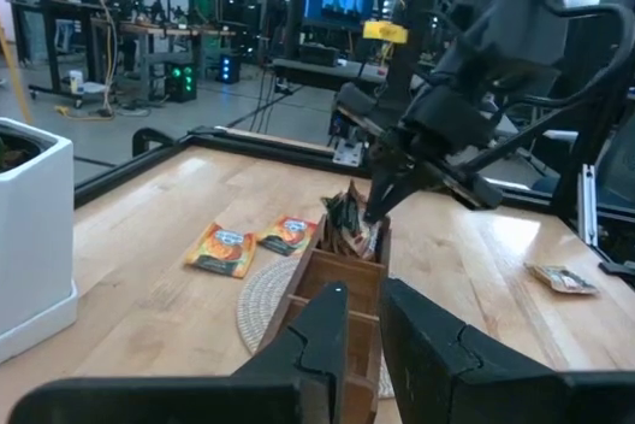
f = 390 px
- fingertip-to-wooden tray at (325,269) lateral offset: 0.4 inches left
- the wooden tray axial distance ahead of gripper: 7.8 inches
